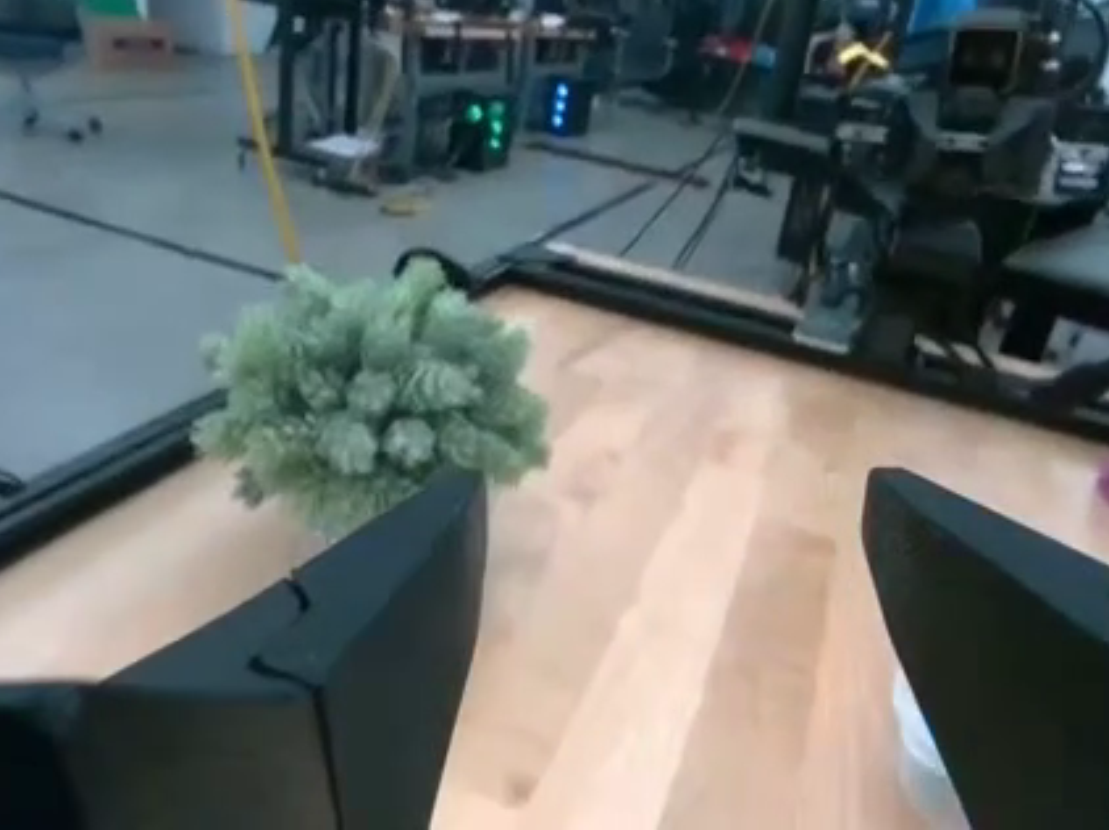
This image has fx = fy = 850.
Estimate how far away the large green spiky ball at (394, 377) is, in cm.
35.3
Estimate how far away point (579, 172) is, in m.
4.49
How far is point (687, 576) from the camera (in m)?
0.44
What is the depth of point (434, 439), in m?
0.34
